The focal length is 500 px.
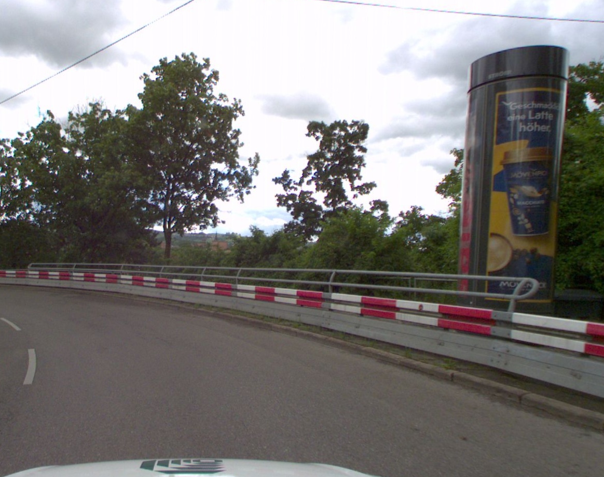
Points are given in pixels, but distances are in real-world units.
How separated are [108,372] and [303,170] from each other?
20.4 m

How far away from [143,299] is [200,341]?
8.37m

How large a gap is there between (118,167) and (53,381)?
19813 mm

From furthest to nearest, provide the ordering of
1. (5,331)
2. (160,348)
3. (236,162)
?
(236,162), (5,331), (160,348)

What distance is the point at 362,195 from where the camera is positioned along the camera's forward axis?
26.2 m

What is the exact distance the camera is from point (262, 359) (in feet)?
25.5

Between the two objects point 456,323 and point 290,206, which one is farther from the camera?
point 290,206

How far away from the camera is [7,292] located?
21981 millimetres

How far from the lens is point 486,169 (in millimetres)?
9615

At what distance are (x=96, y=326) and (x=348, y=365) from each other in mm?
6988

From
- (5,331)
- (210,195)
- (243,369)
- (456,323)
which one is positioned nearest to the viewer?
(243,369)

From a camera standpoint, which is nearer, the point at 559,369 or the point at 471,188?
the point at 559,369

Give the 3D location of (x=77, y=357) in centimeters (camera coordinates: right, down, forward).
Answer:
(-375, 196, 772)

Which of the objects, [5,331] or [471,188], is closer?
[471,188]

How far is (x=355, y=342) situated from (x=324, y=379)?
92.4 inches

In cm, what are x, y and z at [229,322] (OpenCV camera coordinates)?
(-181, 200, 1196)

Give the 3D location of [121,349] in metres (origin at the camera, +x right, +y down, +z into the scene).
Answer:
(-3.31, 1.99, 8.63)

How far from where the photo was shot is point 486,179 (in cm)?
963

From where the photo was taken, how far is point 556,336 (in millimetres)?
6215

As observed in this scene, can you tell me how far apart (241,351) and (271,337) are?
1.45 m

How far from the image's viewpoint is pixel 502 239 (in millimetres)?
9498

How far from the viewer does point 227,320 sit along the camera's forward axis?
12284 mm

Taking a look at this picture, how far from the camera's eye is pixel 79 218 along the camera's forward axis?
2639cm
